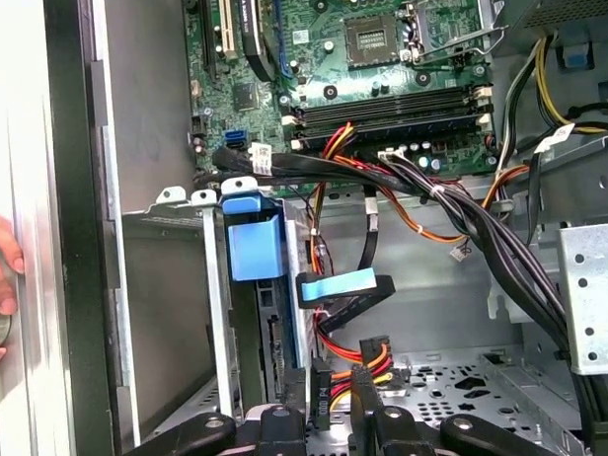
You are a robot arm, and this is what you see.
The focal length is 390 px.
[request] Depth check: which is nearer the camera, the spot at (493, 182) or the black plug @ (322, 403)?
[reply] black plug @ (322, 403)
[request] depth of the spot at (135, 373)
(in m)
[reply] 0.211
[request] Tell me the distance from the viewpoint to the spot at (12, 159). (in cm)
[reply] 37.8
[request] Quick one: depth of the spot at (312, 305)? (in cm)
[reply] 14.7
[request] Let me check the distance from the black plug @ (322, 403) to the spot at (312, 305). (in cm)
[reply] 3.9
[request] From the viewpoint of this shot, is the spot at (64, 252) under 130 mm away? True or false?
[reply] False
